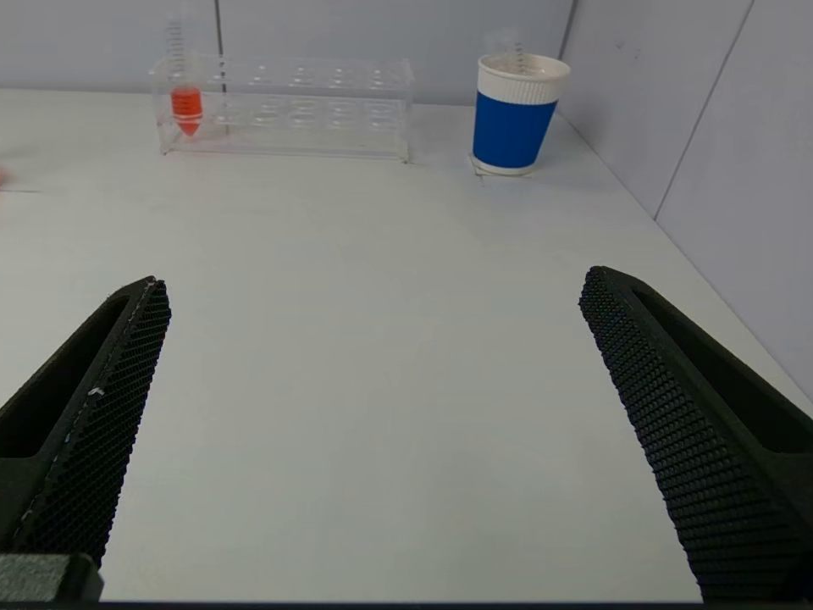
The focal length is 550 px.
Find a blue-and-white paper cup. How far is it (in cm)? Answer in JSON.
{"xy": [522, 81], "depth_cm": 44.6}
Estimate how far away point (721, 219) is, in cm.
37.1
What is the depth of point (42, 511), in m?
0.070
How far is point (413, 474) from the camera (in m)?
0.252
